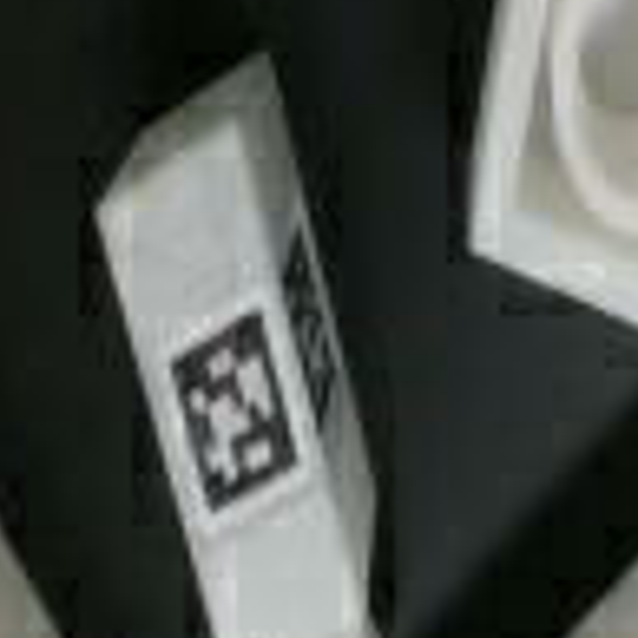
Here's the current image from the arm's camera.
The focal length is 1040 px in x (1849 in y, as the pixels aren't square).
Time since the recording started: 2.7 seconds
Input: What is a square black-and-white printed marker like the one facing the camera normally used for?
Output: Tracking position with a camera
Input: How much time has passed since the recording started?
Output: 2.7 seconds have passed since the recording started.
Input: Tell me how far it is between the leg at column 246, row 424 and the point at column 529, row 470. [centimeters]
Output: 6.5
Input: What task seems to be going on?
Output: The robot seems to be handling or assembling white parts.
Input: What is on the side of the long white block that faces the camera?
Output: A black-and-white square marker
